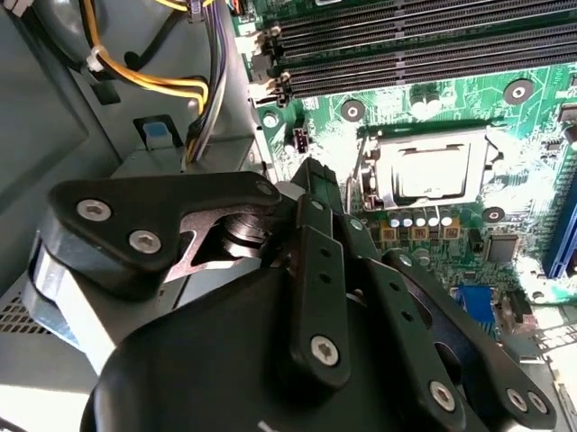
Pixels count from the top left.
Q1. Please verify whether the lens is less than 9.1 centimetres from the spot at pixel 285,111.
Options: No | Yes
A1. No

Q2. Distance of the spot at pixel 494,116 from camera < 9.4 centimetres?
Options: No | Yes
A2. No

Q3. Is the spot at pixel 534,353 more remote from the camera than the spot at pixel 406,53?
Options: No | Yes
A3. Yes

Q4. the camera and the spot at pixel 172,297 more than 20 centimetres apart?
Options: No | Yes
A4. No

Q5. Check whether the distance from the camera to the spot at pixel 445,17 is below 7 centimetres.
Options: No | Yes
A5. No

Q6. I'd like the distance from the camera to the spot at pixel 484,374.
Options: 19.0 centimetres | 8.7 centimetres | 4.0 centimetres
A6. 8.7 centimetres

